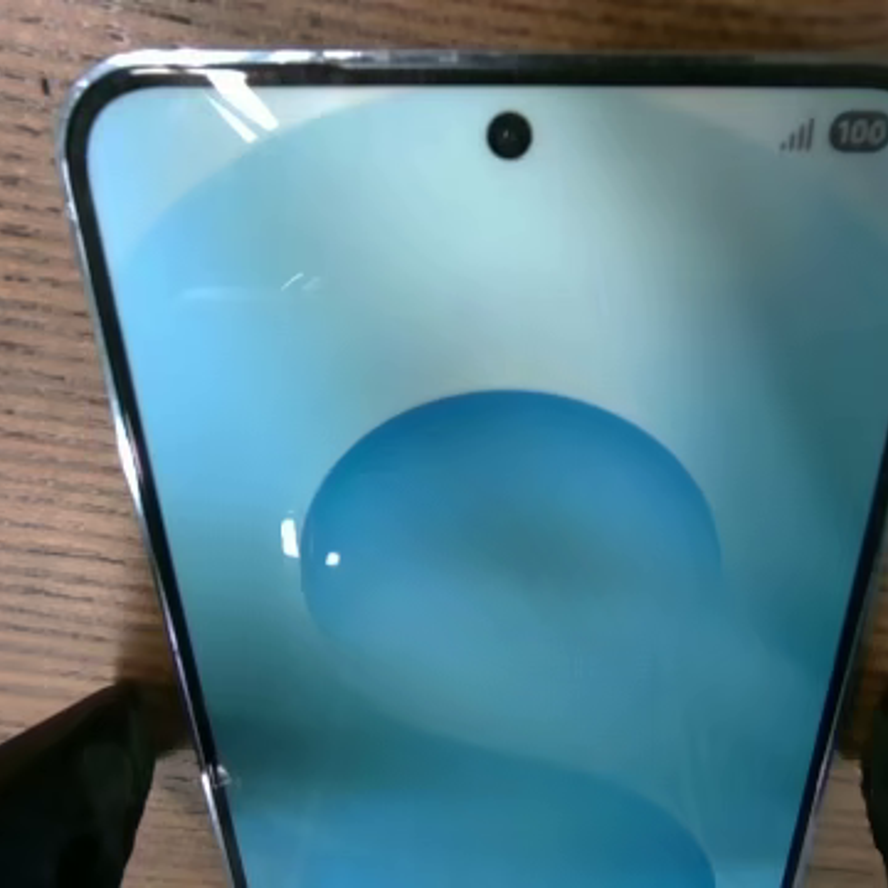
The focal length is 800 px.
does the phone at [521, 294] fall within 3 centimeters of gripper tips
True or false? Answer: false
